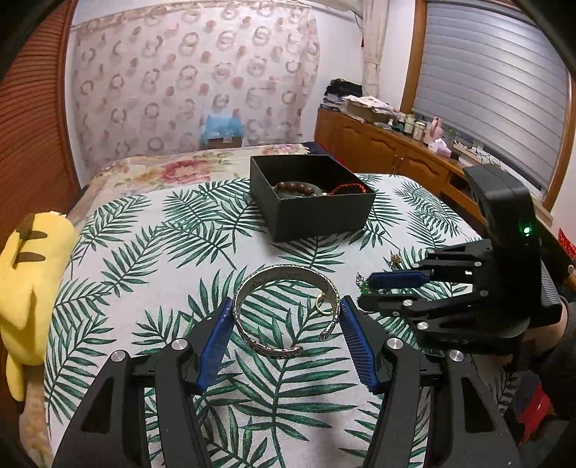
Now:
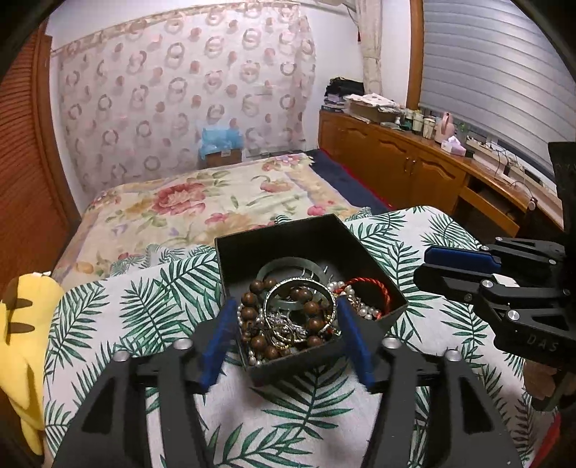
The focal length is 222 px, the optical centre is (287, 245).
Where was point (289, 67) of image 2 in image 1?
[294, 66]
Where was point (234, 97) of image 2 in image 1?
[239, 88]
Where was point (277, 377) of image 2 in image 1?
[291, 232]
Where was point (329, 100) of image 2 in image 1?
[328, 99]
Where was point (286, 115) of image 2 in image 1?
[286, 110]
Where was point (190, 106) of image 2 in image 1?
[197, 93]
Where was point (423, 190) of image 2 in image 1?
hidden
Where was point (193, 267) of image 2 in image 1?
[224, 185]
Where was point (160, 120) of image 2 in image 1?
[168, 103]
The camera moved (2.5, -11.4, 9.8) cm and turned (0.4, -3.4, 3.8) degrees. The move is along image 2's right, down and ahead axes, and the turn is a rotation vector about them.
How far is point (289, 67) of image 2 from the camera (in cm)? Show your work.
In image 1: (294, 66)
Lens distortion: too large to triangulate
Depth ≈ 150.4 cm
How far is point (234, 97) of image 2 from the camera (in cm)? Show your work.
In image 1: (239, 88)
Lens distortion: too large to triangulate
Depth ≈ 155.4 cm
